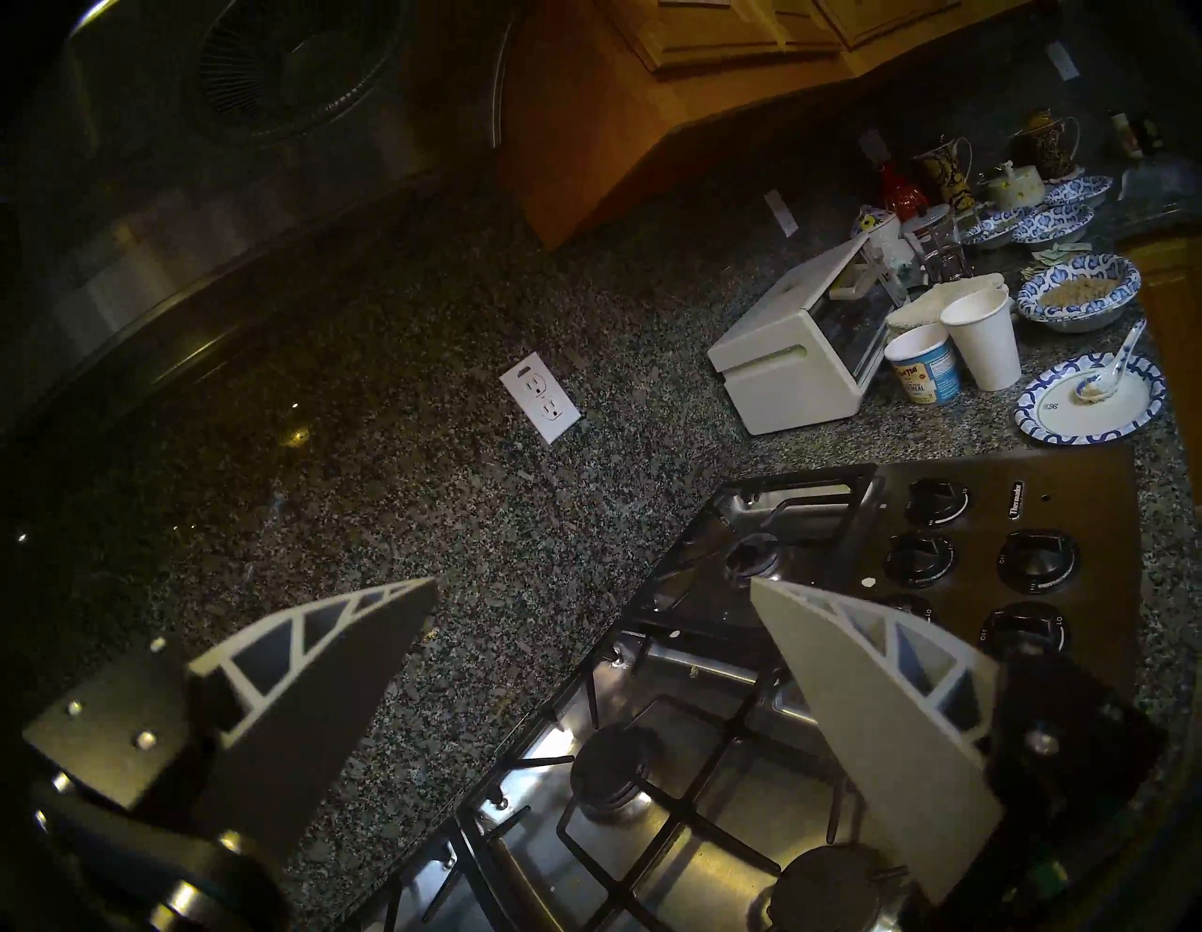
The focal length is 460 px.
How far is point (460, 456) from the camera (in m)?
0.561
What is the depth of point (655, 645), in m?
0.508
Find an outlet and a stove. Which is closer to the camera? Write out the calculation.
Outlet: at (532, 383), depth ≈ 62.3 cm
Stove: at (674, 794), depth ≈ 34.3 cm
Depths: 34.3 < 62.3
Closer: stove
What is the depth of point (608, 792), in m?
0.379
